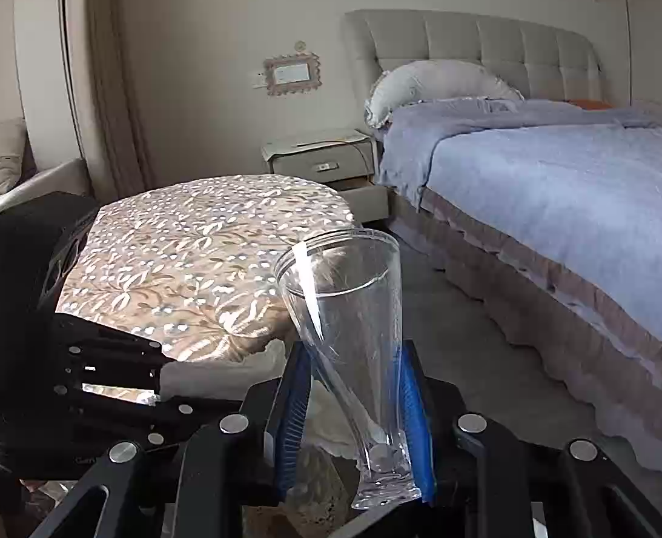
So how far away from us is the spot at (119,227) in this picture? Answer: about 2.1 ft
Could you estimate how far the spot at (133,73) is from the camera? Answer: about 4.7 ft
Is the spot at (443,168) more distant from the camera than 1.5 ft? Yes or no? Answer: yes
In this image, which is closer: the spot at (487,340) or the spot at (197,166)? Answer: the spot at (487,340)
How far from the camera would you say the spot at (334,186) is? Answer: about 5.2 ft
If I'm looking through this camera, how far away is the spot at (185,176)? Answer: about 5.7 ft
